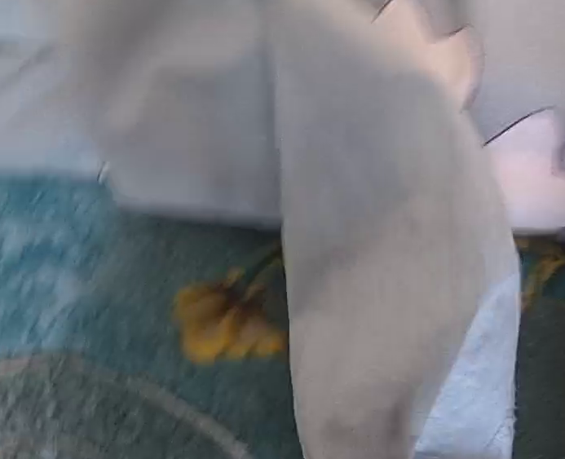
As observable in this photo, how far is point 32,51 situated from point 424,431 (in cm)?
16.3

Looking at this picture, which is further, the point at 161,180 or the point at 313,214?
the point at 161,180

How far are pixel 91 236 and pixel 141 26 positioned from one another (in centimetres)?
6.8

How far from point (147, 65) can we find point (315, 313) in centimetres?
9.4

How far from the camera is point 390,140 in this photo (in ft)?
0.346

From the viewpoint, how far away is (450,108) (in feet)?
0.323

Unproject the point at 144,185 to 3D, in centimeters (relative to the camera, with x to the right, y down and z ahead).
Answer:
(-4.4, -1.6, 15.8)

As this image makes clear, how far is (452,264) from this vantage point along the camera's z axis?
92mm

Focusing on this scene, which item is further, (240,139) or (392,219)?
(240,139)

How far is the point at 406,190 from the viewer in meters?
0.102

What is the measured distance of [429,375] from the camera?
0.298 ft

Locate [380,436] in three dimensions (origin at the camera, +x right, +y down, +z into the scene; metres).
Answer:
(0.020, 0.042, 0.096)

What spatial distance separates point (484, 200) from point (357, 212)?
2.9 centimetres

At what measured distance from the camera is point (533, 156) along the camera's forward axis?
5.70 inches

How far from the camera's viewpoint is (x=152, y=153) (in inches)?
6.17

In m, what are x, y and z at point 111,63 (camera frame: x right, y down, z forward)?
(-0.054, -0.055, 0.149)

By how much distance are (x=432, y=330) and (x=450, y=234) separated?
19 millimetres

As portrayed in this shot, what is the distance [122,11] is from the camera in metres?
0.144

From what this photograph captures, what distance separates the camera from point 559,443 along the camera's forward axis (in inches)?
5.08

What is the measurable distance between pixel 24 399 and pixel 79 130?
87mm
